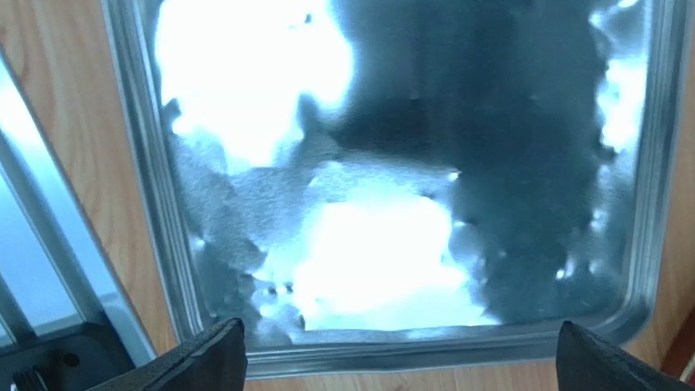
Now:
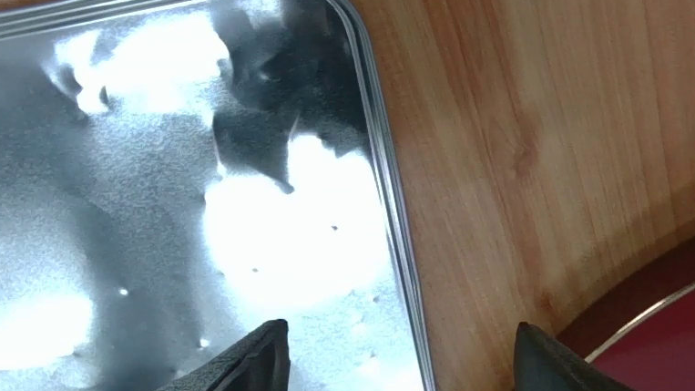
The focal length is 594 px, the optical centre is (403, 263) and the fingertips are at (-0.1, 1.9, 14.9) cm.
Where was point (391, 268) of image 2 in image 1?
[643, 121]
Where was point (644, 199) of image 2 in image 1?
out of view
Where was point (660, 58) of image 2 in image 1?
out of view
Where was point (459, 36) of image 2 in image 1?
out of view
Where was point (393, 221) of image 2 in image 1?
[658, 69]
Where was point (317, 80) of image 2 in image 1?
out of view
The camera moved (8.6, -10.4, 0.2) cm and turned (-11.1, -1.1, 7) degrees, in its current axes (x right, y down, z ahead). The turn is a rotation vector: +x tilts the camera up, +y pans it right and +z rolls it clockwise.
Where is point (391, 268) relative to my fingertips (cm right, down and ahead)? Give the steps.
In image 1: (643, 121)
Lens distortion: small
Corrected for the turn = (643, 121) rotated by (11.1, 1.1, -7) degrees = (647, -42)
Shift in y = -42 − 268 = -310 px
Pixels from centre = -42 − 263 = -305 px
Depth = (focal length × move down − pixels from centre × move ahead) ÷ shift = (594 × (-10.4) − (-305) × 0.2) ÷ (-310) = (-6177.6 − (-61)) ÷ (-310) = -6116.6 ÷ (-310) = 19.7 cm
Right of the camera = (x − centre x) × depth ÷ focal length = (391 − 403) × 19.7 ÷ 594 = -0.4 cm
Down from the camera = (y − centre y) × depth ÷ focal length = (268 − 263) × 19.7 ÷ 594 = 0.2 cm
Offset = (right, down, depth) − fingertips = (-0.4, 0.2, 19.7) − (-0.1, 1.9, 14.9) = (-0.3, -1.7, 4.8) cm
Between the fingers? no
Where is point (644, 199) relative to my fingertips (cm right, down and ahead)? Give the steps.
In image 1: out of view, so can't triangulate
Depth by eye ≈ 19.4 cm
Right of the camera = (x − centre x) × depth ÷ focal length = (644 − 403) × 19.4 ÷ 594 = 7.9 cm
Down from the camera = (y − centre y) × depth ÷ focal length = (199 − 263) × 19.4 ÷ 594 = -2.1 cm
Offset = (right, down, depth) − fingertips = (7.9, -2.1, 19.4) − (-0.1, 1.9, 14.9) = (8.0, -4.0, 4.5) cm
Between the fingers? no
